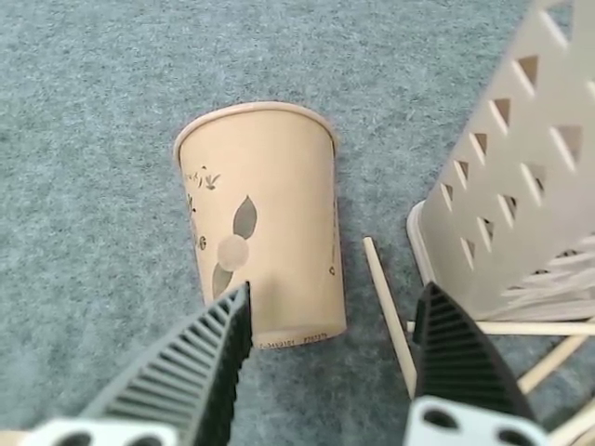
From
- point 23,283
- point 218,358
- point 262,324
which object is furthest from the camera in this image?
point 23,283

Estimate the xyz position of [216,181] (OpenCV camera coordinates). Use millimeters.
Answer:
(-28, -15, 162)

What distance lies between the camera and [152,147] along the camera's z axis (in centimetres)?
23.4

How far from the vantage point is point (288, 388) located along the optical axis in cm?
19.3

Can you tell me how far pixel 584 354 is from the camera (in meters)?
0.200

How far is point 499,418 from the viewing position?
0.073m

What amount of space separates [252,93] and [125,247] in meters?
0.114

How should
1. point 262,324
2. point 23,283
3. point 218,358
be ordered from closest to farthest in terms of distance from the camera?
1. point 218,358
2. point 262,324
3. point 23,283

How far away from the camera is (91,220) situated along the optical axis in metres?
0.219

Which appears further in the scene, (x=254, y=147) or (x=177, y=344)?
(x=254, y=147)

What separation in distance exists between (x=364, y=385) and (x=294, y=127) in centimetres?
12.0

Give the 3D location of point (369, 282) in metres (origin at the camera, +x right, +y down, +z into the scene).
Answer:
(0.041, 0.031, 0.212)

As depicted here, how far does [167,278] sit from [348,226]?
0.315 feet

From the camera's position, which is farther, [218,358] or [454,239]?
[454,239]

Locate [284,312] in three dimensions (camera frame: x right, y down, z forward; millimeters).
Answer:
(-1, 33, 152)

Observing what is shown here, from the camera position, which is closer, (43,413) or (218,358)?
(218,358)

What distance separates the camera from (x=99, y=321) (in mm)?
202

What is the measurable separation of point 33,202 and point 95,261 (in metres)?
0.048

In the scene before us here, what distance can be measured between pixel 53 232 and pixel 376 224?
0.167 metres

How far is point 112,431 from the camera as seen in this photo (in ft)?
0.238

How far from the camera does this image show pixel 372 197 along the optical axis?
0.228m

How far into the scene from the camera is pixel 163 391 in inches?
3.38

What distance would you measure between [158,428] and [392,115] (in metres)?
0.216
